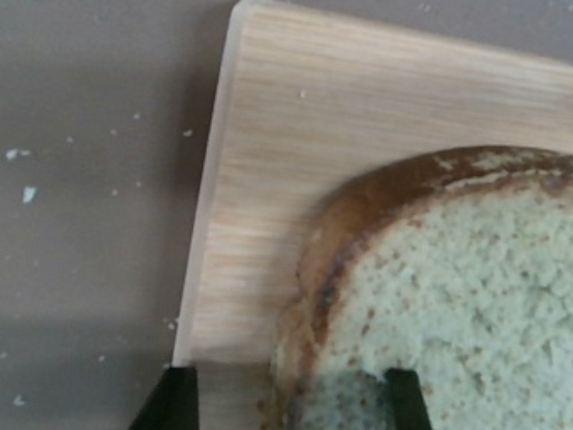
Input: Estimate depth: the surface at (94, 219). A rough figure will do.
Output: About 6 inches.
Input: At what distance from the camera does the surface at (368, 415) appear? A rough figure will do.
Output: About 6 inches.
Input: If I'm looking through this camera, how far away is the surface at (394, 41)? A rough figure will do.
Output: About 6 inches.
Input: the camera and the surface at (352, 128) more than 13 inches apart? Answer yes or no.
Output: No.
